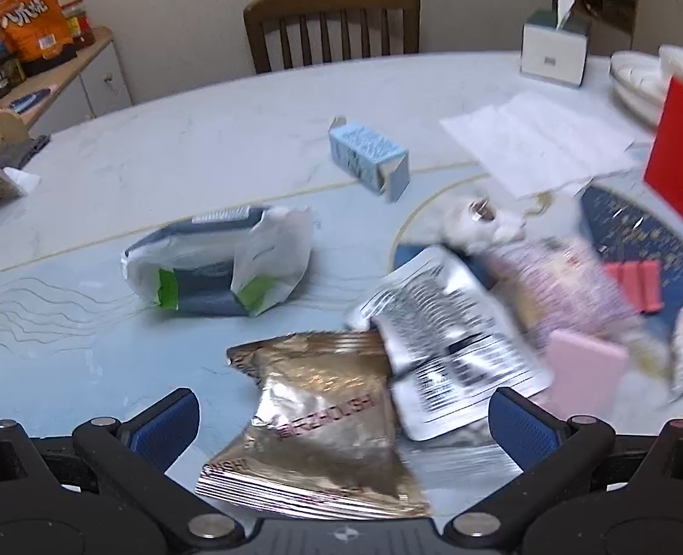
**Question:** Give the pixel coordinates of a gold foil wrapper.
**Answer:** (320, 420)

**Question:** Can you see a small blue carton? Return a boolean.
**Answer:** true

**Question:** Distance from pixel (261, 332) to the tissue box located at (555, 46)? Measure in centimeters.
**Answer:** approx. 50.4 cm

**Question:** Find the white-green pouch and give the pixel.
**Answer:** (223, 263)

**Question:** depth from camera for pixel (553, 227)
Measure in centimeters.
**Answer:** approx. 31.0 cm

